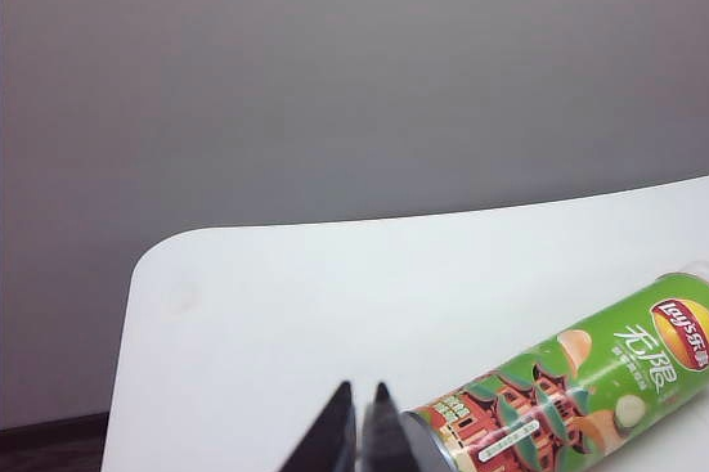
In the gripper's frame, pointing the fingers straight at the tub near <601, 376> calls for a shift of 4 inches to the right and 6 inches down.
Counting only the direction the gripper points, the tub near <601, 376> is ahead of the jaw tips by 6 inches.
